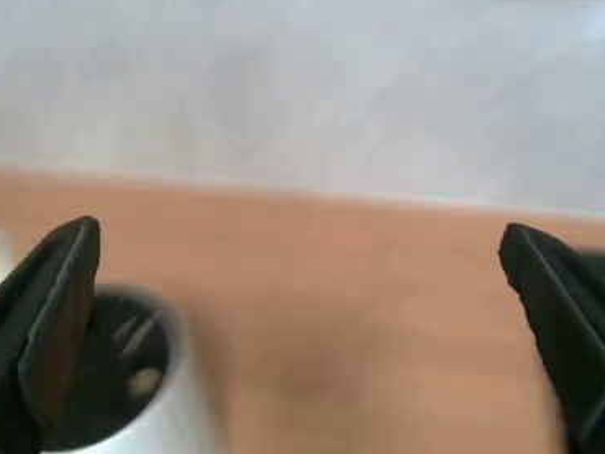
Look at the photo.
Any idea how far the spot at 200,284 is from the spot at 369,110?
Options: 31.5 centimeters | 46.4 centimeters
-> 31.5 centimeters
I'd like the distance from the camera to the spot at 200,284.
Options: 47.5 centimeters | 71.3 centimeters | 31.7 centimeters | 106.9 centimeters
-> 71.3 centimeters
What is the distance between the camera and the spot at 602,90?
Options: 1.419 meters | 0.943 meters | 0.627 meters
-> 0.627 meters
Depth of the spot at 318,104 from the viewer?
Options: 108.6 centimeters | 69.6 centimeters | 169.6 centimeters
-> 69.6 centimeters
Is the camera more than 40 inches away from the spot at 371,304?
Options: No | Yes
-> No
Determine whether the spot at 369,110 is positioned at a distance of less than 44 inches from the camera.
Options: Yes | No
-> Yes
